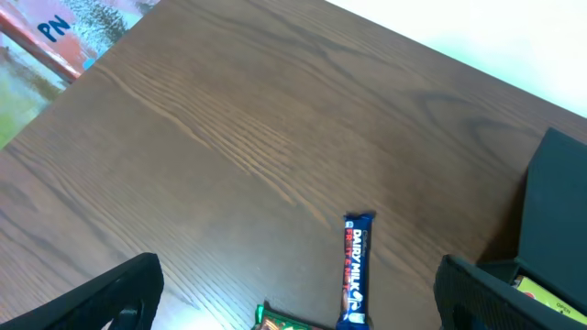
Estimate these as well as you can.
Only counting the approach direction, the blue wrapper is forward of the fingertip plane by 24.7 centimetres.
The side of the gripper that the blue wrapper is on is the right.
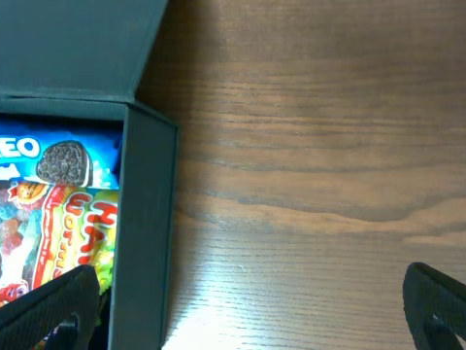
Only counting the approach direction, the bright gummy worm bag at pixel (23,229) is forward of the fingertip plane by 12.2 centimetres.
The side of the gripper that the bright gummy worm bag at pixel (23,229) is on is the left.
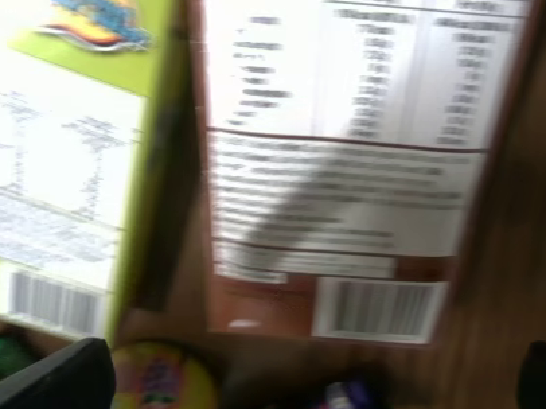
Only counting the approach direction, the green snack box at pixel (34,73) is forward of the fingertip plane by 4.1 centimetres.
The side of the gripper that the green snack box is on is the left.
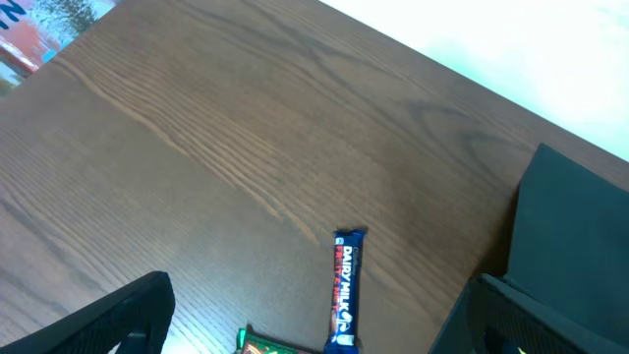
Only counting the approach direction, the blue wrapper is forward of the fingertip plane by 24.9 centimetres.
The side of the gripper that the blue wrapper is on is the right.
